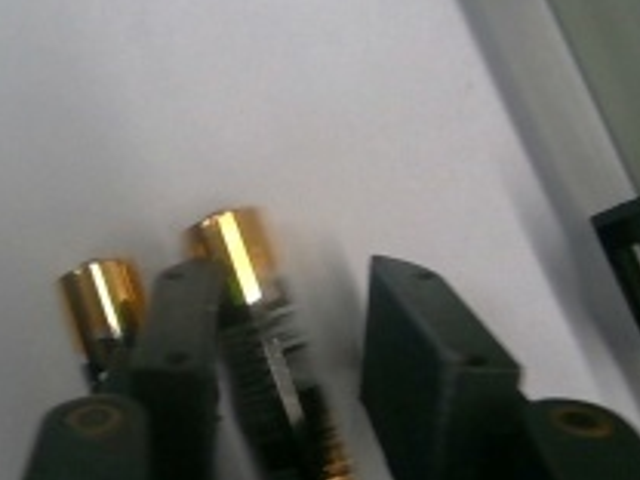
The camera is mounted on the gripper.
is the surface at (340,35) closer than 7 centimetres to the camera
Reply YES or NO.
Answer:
NO.
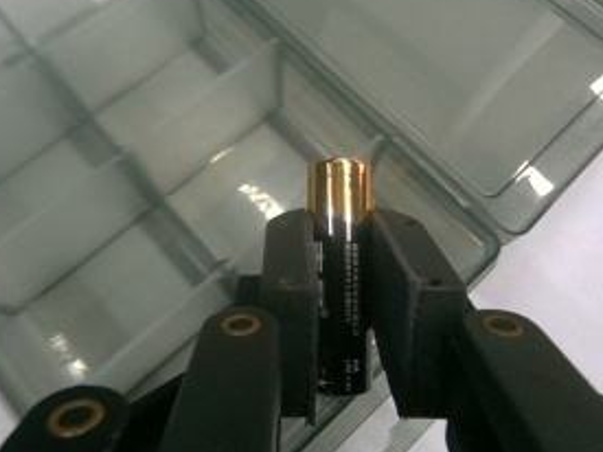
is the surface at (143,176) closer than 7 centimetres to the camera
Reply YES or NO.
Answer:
NO.
